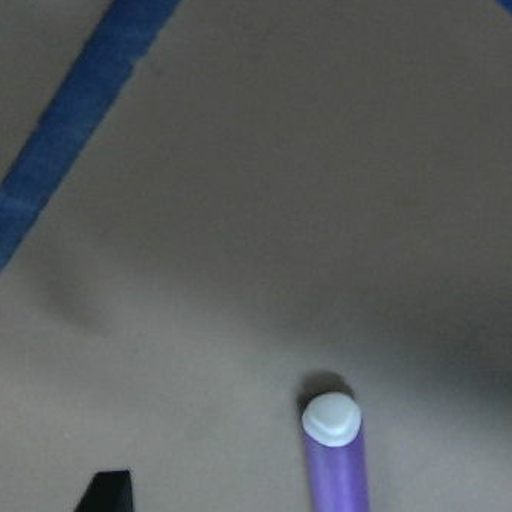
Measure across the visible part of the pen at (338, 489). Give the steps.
Actual size ~ 1.6 cm
Edge pixels: (311, 492), (368, 487)
Apparent size = sqrt((368 - 311)**2 + (492 - 487)**2) = 57 px
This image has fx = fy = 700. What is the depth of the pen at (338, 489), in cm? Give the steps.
Depth = focal length * actual size / apparent size = 700 * 1.6 / 57 = 19.6 cm
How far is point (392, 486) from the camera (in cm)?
20.5
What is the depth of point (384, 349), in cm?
17.9
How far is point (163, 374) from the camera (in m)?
0.179
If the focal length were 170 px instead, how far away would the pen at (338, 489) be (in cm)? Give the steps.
Depth = focal length * actual size / apparent size = 170 * 1.6 / 57 = 4.8 cm
